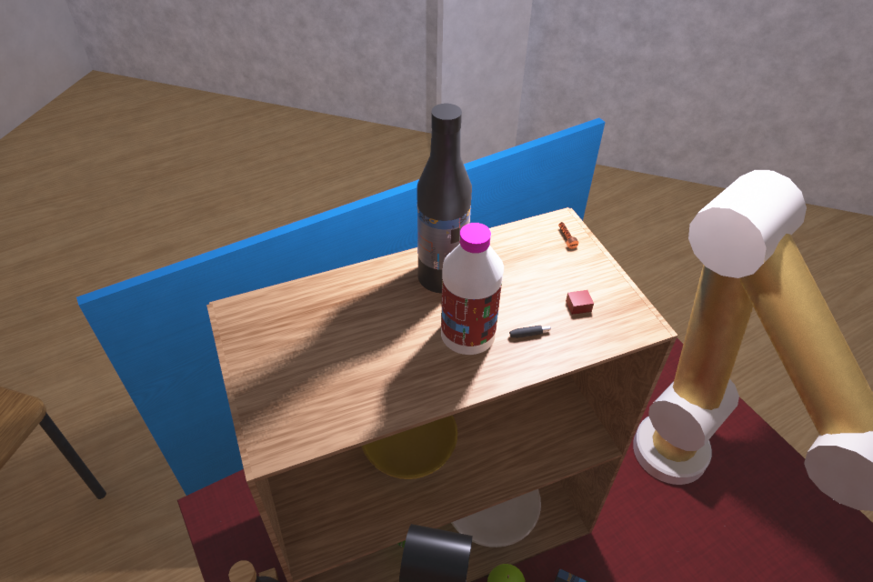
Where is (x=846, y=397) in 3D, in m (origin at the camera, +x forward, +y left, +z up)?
(0.849, -0.522, -0.136)

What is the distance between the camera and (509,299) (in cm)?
79.9

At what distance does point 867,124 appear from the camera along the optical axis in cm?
262.5

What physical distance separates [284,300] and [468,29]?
1984mm

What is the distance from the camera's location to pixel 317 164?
3.09 m

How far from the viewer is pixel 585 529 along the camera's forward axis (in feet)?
3.79

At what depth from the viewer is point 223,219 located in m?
2.81

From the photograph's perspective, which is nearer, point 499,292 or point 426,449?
point 499,292

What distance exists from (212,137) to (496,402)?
2.66 m

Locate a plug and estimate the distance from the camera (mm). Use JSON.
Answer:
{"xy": [528, 331], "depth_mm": 753}

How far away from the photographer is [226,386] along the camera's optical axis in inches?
27.83

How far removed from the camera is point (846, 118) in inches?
103.70

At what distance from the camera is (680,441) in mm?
1139

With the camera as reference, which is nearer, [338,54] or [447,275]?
[447,275]

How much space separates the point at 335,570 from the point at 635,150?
96.25 inches

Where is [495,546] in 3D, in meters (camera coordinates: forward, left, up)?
(1.096, -0.097, -0.420)

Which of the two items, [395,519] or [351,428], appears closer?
[351,428]

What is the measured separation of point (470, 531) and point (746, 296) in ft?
1.93
